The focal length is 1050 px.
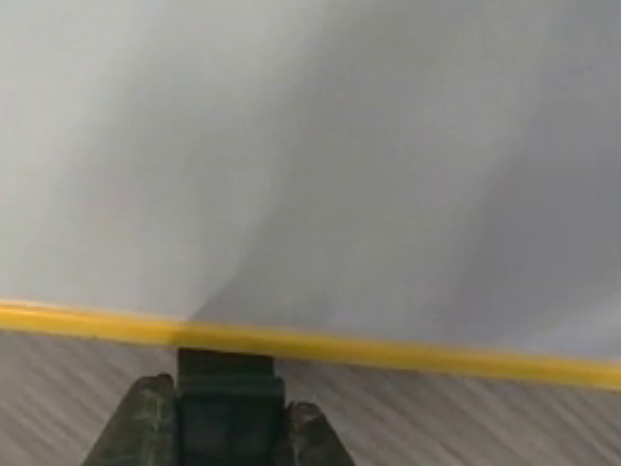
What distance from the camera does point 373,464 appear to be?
16.9cm

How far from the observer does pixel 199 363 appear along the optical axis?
0.469 feet

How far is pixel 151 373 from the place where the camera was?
0.16 meters

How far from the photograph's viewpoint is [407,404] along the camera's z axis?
0.545ft

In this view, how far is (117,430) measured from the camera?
0.413 ft
